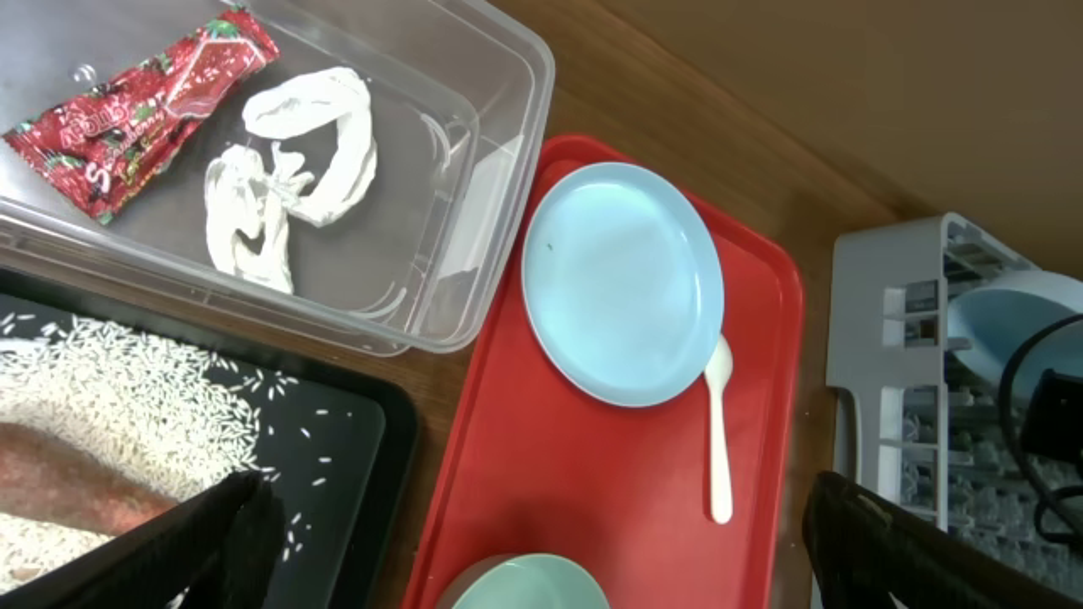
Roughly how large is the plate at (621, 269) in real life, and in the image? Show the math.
Real size ≈ 18.6 cm
Edges: (623, 164), (623, 405)
Size in the image = 405 - 164 = 241 px
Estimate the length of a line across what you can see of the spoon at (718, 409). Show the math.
Real size ≈ 14.6 cm
Edges: (718, 342), (718, 523)
Size in the image = 523 - 342 = 181 px
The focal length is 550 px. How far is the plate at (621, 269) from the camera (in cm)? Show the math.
Distance = focal length * real size / size in the image = 550 * 18.6 / 241 = 42.4 cm
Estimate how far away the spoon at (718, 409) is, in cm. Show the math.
Distance = focal length * real size / size in the image = 550 * 14.6 / 181 = 44.4 cm
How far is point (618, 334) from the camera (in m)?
0.42
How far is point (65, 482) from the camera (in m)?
0.25
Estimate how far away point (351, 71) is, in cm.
33.1
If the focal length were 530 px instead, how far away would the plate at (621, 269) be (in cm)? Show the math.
Distance = focal length * real size / size in the image = 530 * 18.6 / 241 = 40.9 cm
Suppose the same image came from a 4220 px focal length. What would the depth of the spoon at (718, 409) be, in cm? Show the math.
Distance = focal length * real size / size in the image = 4220 * 14.6 / 181 = 340.4 cm
